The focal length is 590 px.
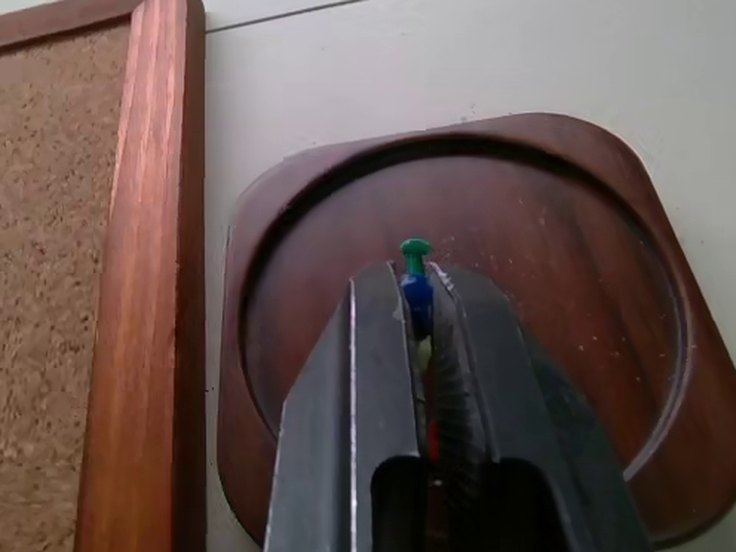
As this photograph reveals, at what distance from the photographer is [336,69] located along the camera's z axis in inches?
6.54

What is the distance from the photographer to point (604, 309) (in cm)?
11.6

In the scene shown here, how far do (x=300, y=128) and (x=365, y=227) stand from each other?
0.04 meters

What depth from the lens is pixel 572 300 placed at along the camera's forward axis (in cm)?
11.8

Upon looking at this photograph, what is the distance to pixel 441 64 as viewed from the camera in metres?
0.16

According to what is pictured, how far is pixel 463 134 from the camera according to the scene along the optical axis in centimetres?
13.5

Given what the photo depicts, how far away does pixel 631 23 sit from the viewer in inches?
6.41

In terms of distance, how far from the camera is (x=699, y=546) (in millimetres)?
103

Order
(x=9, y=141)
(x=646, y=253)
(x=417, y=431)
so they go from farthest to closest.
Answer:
(x=9, y=141)
(x=646, y=253)
(x=417, y=431)

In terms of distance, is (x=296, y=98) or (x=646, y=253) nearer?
(x=646, y=253)

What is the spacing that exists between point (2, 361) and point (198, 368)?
0.139ft

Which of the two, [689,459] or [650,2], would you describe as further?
[650,2]

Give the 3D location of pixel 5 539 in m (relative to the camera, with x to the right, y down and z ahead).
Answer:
(-0.066, 0.048, 0.102)

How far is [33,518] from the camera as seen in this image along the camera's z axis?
0.10 metres

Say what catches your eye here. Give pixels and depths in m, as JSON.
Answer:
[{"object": "tray", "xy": [598, 279], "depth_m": 0.119}]

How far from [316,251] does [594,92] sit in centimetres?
8.5

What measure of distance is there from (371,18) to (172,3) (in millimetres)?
62

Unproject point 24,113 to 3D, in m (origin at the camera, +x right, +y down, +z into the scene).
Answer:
(-0.099, -0.047, 0.157)
